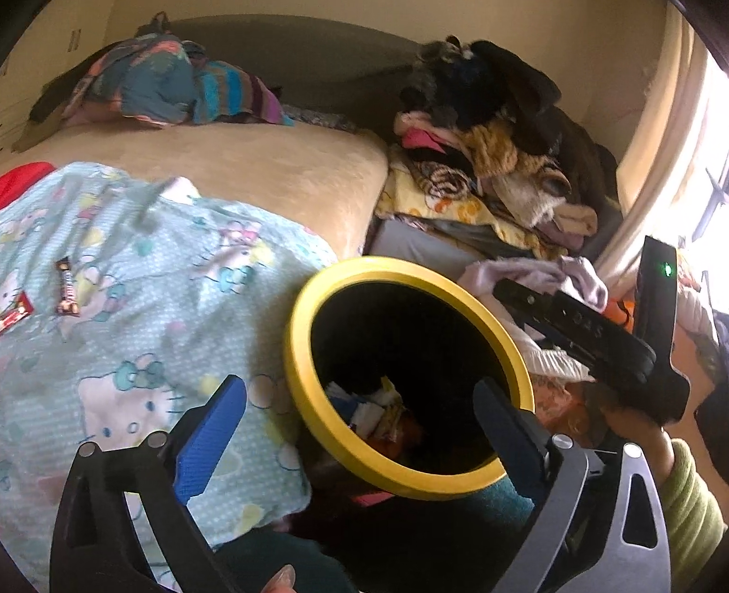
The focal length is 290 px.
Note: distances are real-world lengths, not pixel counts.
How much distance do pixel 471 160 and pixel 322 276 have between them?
863 millimetres

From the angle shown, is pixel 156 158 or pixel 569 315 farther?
pixel 156 158

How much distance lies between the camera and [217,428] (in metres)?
0.081

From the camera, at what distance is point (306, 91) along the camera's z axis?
120.1cm

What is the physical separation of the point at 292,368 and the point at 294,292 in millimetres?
104

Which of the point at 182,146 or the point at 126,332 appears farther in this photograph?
the point at 182,146

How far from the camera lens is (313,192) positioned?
1.724 ft

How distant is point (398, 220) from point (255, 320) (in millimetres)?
854

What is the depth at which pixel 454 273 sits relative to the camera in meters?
1.016

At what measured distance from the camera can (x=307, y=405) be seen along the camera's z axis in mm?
180

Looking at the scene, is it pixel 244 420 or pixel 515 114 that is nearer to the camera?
pixel 244 420

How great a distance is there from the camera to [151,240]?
25.2 cm

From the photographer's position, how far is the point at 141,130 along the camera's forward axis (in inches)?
25.22

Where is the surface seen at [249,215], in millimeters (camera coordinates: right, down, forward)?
(-158, -111, 363)

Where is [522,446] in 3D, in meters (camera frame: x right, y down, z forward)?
(0.050, 0.046, 0.071)

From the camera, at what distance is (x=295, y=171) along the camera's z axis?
0.588m

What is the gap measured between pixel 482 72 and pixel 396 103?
23.18 inches

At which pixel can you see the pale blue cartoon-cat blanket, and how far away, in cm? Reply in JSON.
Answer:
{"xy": [142, 330], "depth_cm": 19.2}
